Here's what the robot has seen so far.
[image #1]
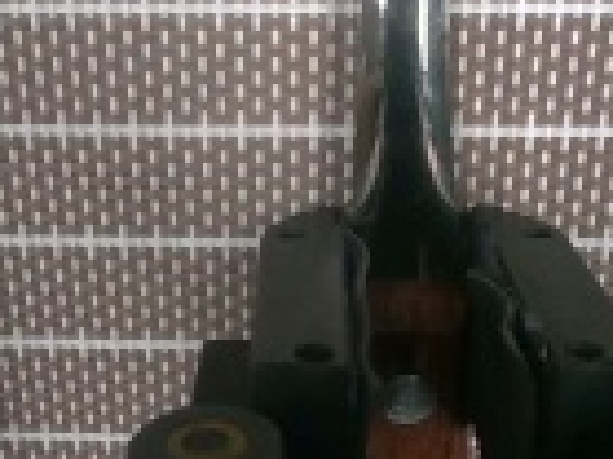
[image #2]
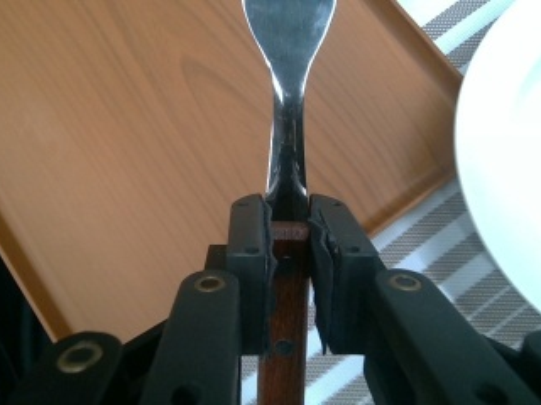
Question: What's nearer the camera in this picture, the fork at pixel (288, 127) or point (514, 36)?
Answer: the fork at pixel (288, 127)

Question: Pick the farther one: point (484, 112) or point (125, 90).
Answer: point (125, 90)

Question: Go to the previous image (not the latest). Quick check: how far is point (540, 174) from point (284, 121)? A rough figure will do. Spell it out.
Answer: three centimetres

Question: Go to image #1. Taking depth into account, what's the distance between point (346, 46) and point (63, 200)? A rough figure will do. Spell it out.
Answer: four centimetres

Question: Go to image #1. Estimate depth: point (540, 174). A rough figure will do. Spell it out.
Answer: ten centimetres

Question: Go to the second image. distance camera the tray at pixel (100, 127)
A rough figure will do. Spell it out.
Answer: twenty-two centimetres

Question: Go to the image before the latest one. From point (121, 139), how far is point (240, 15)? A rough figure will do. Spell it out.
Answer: two centimetres

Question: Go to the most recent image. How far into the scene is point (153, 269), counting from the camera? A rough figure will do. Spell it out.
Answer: twenty-one centimetres

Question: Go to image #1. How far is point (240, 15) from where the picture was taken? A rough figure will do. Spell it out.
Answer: ten centimetres

